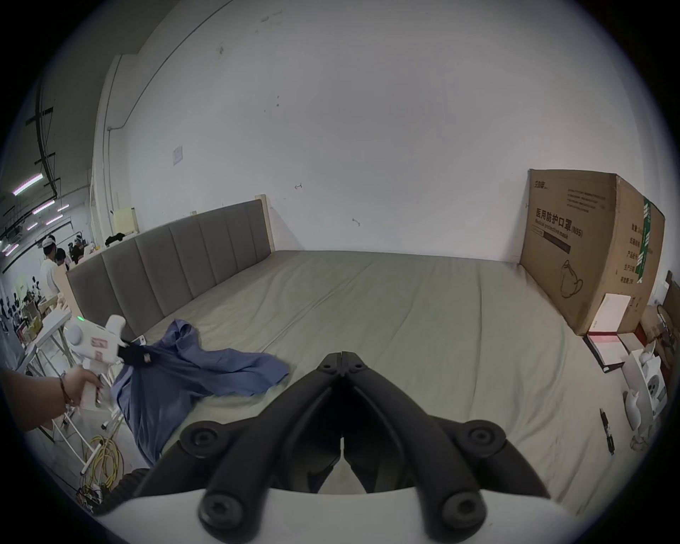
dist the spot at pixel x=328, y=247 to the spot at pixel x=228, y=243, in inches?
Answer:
22.5 in
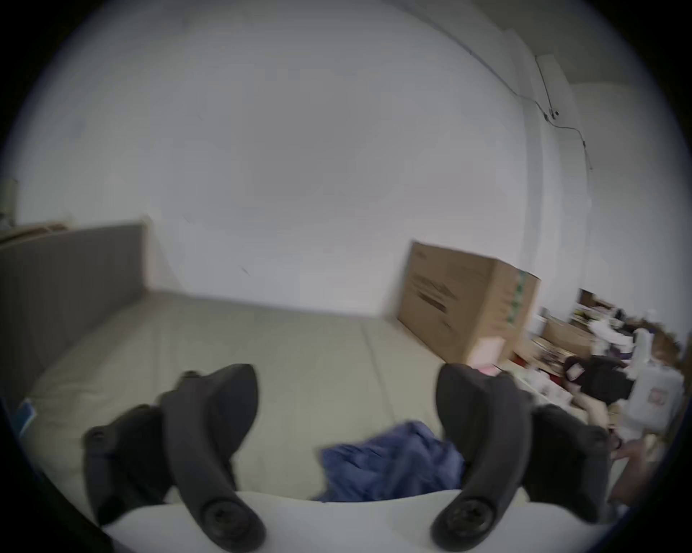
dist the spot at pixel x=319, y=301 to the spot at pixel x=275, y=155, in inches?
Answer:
32.2 in
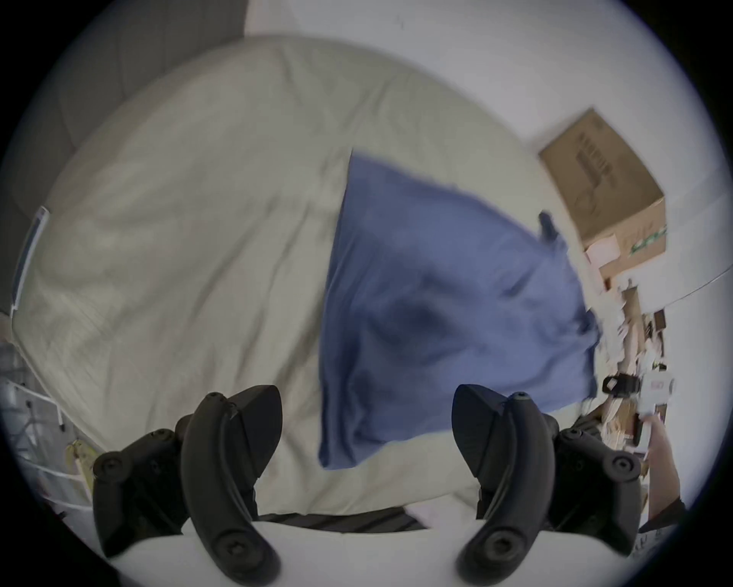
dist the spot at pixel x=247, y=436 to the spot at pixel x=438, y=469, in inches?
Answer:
7.0 in
